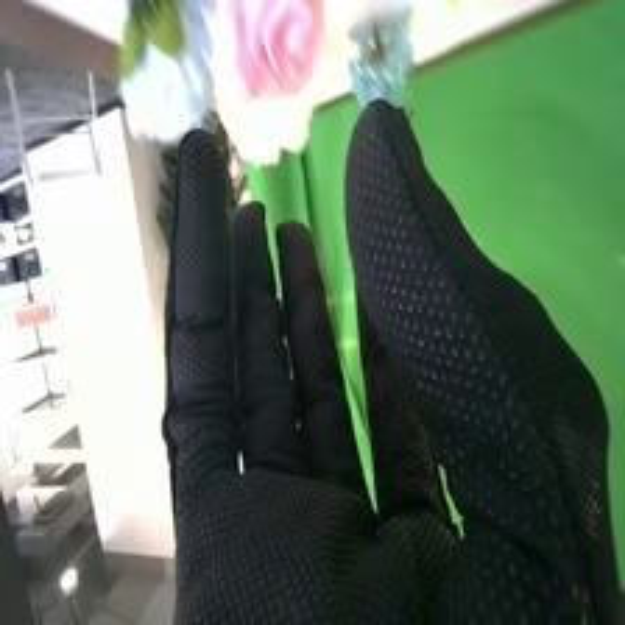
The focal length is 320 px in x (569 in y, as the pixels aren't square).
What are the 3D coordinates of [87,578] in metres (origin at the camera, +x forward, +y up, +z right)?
(3.142, -1.521, -2.290)

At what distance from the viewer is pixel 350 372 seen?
4.375 ft

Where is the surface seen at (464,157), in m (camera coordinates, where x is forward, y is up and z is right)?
(1.064, 0.291, 0.505)

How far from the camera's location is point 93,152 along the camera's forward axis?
2311mm

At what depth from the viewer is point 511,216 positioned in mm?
1043

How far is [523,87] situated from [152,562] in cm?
368.8

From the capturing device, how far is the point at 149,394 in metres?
2.774

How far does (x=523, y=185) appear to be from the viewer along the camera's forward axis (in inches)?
40.07

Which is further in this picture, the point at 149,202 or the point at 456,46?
the point at 149,202

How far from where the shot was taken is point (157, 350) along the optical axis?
2705mm

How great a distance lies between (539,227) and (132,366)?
2.963m

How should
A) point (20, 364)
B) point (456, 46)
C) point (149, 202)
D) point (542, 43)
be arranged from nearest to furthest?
1. point (456, 46)
2. point (542, 43)
3. point (149, 202)
4. point (20, 364)

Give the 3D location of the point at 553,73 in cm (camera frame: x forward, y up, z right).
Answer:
(94.5, 40.3, 72.1)

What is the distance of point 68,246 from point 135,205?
742 mm

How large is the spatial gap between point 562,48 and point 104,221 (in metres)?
3.025

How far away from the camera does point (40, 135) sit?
7.755 ft

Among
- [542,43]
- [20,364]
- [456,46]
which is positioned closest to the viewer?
[456,46]

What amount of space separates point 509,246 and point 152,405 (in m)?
2.786

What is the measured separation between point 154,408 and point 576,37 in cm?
302.7

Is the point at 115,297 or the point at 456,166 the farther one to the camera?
the point at 115,297

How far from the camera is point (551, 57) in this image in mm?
941

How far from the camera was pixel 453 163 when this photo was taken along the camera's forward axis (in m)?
1.078

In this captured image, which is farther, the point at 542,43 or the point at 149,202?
the point at 149,202
